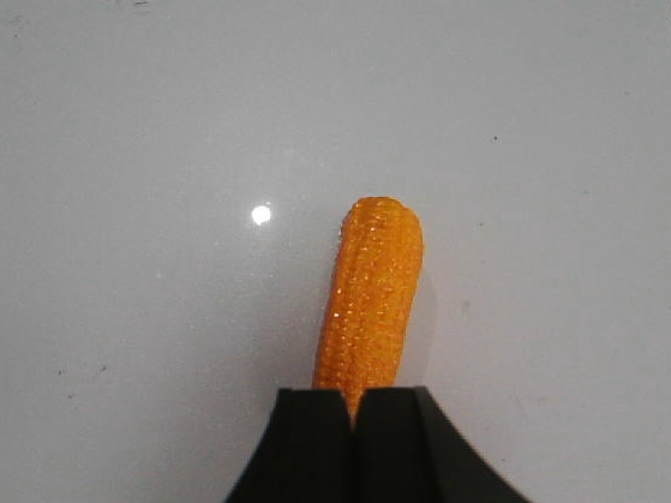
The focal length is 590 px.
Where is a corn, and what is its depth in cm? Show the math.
Position in the image: (378, 263)
Edges: (329, 299), (408, 315)
Size in pixels = sqrt((408 - 329)^2 + (315 - 299)^2) = 81 px
Real size ≈ 4.0 cm
Distance from the camera = focal length * real size / size in pixels = 590 * 4.0 / 81 = 29.1 cm
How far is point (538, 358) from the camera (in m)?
0.315
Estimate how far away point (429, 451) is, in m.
0.094
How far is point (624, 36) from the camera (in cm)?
41.1
